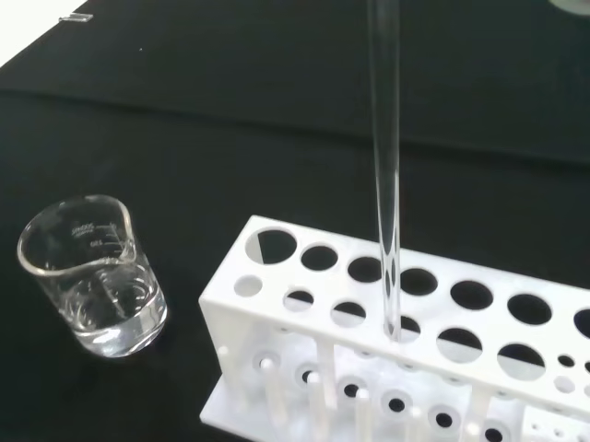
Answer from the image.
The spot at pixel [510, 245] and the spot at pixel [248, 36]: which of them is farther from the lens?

spot at pixel [248, 36]

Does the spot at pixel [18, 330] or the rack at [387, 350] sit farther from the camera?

spot at pixel [18, 330]

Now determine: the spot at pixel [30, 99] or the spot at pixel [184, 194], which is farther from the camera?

spot at pixel [30, 99]

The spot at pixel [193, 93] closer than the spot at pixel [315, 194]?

no

